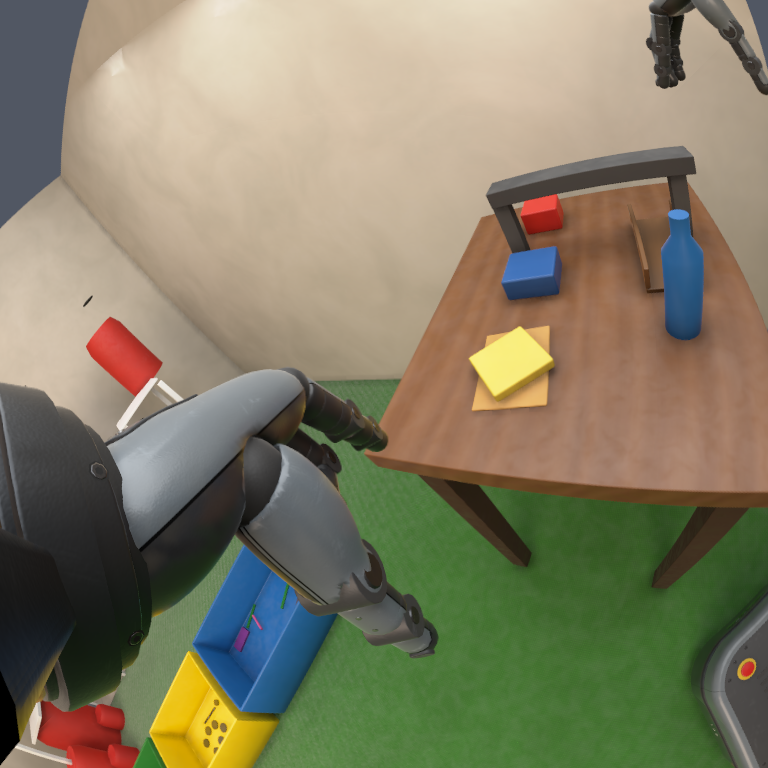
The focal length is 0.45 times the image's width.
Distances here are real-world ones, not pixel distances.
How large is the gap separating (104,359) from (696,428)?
2.289 metres

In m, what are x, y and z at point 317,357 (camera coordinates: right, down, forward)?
(-0.406, -0.162, 2.093)

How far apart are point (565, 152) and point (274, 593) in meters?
1.926

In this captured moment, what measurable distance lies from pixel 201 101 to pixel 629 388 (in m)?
1.518

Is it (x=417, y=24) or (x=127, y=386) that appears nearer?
(x=417, y=24)

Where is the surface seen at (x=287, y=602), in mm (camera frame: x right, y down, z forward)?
(-419, 948, 1262)

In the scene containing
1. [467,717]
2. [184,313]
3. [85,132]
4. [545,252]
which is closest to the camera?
[545,252]

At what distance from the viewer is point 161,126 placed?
99.4 cm

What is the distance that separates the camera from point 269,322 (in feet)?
6.546

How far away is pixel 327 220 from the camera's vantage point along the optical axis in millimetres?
1181

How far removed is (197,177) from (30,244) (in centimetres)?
177.7

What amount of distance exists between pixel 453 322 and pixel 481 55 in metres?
0.672

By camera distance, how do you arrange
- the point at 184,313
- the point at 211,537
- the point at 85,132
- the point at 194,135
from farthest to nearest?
the point at 184,313 > the point at 85,132 > the point at 194,135 > the point at 211,537

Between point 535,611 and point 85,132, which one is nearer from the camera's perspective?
point 535,611

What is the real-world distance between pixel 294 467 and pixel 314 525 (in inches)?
0.62

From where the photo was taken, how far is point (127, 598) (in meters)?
0.037

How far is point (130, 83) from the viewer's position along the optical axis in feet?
2.634

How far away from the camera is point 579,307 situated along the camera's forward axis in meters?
0.444

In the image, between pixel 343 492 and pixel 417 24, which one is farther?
pixel 343 492

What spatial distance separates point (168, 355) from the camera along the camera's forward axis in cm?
240.2

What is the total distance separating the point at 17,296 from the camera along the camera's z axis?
1417 mm

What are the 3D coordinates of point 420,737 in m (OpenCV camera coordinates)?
(0.111, 1.080, 0.663)

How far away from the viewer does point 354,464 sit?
1.641m
